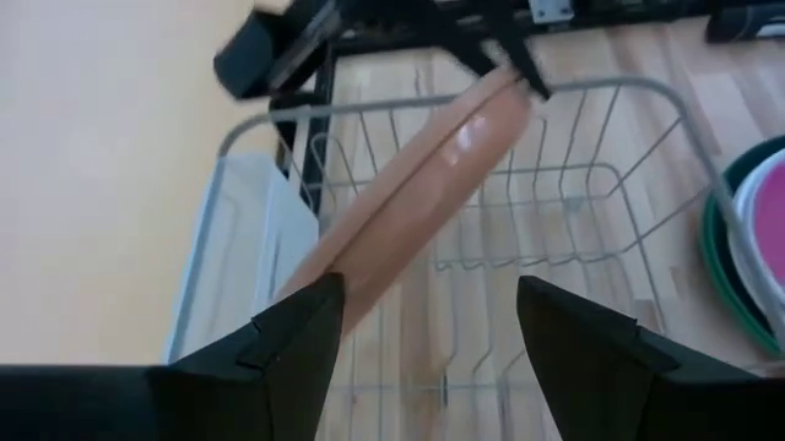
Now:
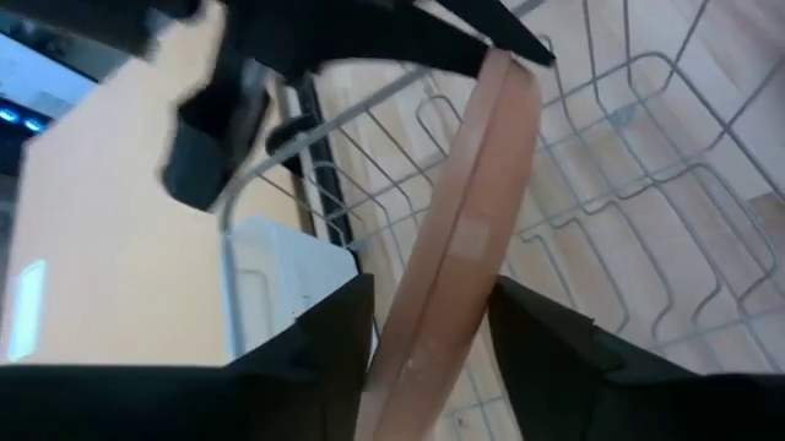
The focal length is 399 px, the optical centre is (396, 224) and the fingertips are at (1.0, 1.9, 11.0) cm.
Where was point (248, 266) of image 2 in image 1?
[230, 193]
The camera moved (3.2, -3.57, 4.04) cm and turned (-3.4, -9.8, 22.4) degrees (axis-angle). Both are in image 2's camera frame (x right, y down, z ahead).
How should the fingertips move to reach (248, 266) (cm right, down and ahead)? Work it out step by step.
Same point in image 1: (230, 193)
Lens distortion: small
Corrected for the turn = (230, 193) rotated by (3.4, 9.8, -22.4) degrees = (300, 222)
Shift in x = 300 - 248 = 52 px
Pixels from centre = 300 - 396 = -96 px
Depth = (focal length · move right - pixels from centre · move ahead) / shift = (399 · 3.2 - (-96) · 4.04) / 52 = (1276.8 - (-387.84)) / 52 = 1664.64 / 52 = 32.0 cm
Right of the camera = (x - centre x) · depth / focal length = (248 - 396) · 32.0 / 399 = -11.9 cm
Down from the camera = (y - centre y) · depth / focal length = (266 - 224) · 32.0 / 399 = 3.4 cm
From the fingertips = (right, down, depth) - fingertips = (-11.9, 3.4, 32.0) - (1.0, 1.9, 11.0) = (-12.9, 1.5, 21.0) cm
Between the fingers? no
